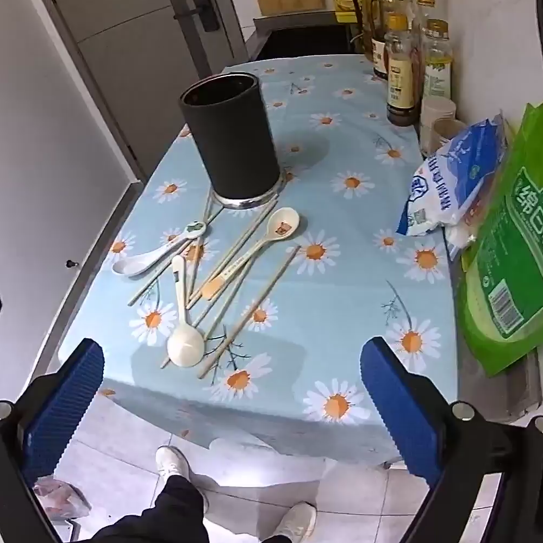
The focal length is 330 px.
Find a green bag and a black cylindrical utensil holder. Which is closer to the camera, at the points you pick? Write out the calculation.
Green bag: at (500, 297), depth ~ 21.2 cm
Black cylindrical utensil holder: at (223, 108), depth ~ 36.3 cm
Comparison: 21.2 < 36.3
Answer: green bag
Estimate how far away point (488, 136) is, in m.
0.26
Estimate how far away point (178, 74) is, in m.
1.46
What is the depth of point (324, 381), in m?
0.29
